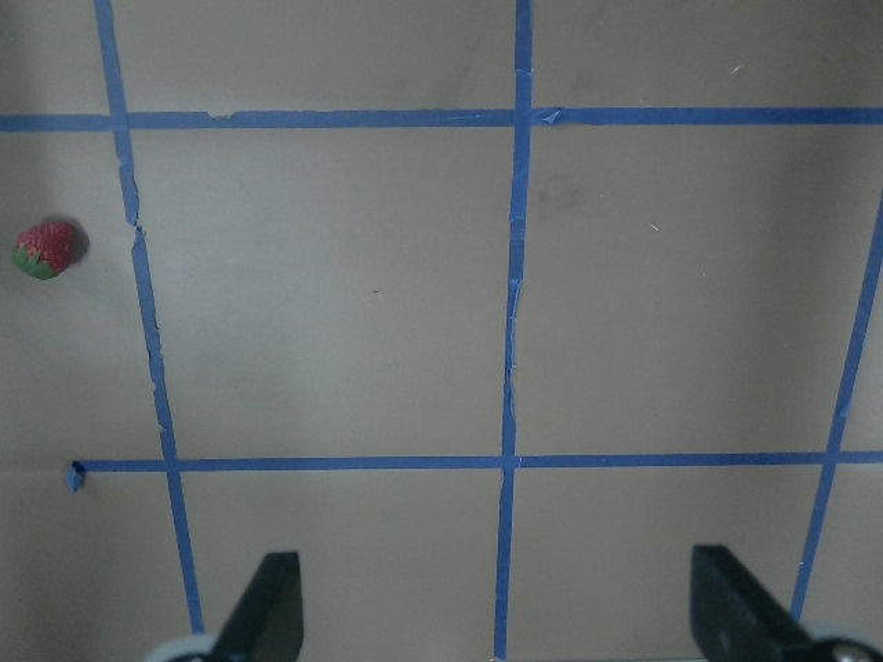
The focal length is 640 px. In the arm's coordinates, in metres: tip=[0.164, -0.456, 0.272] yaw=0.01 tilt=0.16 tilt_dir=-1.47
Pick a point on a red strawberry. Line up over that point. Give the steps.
Red strawberry: pixel (42, 251)
Spot straight below the gripper: (458, 311)
Error right in the picture ≈ -0.249 m
Error up in the picture ≈ 0.051 m
Picture right, in the arm's axes = (cos(yaw), sin(yaw)) = (cos(0.01), sin(0.01)) = (1.000, 0.010)
Picture up, in the arm's axes = (-sin(yaw), cos(yaw)) = (-0.010, 1.000)
Move = error right * picture right + error up * picture up = -0.249 * (1.000, 0.010) + 0.051 * (-0.010, 1.000) = (-0.250, 0.049) m
Goal = tip + move = (0.164, -0.456) + (-0.250, 0.049) = (-0.086, -0.407) m
Length of the move = sqrt((-0.250)^2 + 0.049^2) = 0.255 m
Already lined up (within 0.02 m)? 0.255 >= 0.02, so no
